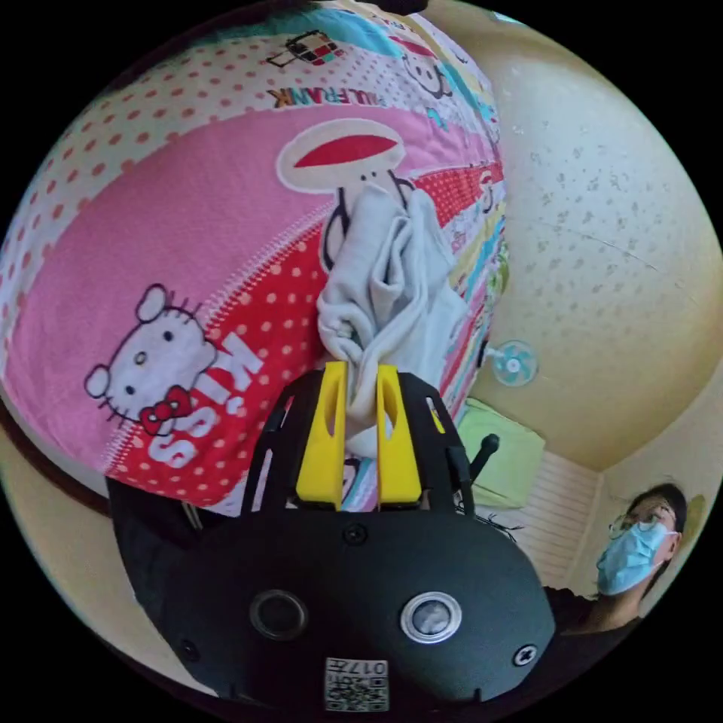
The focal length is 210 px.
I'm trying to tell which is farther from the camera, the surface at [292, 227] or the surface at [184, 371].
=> surface at [292, 227]
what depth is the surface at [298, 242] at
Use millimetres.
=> 157
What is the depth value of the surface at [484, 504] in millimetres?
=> 2029
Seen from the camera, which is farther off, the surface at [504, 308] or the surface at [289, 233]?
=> surface at [504, 308]
